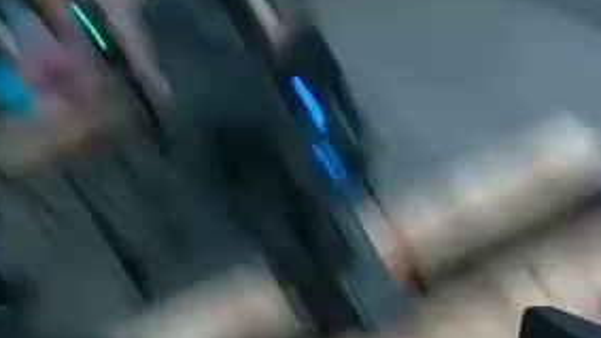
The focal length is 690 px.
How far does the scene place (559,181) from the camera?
875mm

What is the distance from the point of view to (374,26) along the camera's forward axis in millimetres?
3442

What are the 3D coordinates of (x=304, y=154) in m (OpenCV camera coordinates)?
(0.002, -0.011, 0.573)

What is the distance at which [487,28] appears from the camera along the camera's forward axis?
309.4 cm

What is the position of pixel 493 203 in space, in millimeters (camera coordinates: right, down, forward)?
(235, 43, 882)

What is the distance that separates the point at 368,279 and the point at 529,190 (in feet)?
0.777

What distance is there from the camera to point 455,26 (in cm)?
320.3

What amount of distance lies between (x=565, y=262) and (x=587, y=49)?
2169 mm

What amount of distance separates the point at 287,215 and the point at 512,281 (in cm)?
32.8

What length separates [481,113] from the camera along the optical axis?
262.7cm

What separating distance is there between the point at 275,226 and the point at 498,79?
235.3 centimetres

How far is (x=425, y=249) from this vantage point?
33.48 inches

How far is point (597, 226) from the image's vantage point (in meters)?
0.817

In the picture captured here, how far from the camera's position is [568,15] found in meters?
2.980

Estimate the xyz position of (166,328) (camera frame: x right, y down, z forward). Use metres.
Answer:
(-0.180, 0.213, 0.901)

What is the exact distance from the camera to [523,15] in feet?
10.174

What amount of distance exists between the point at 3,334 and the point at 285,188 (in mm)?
487
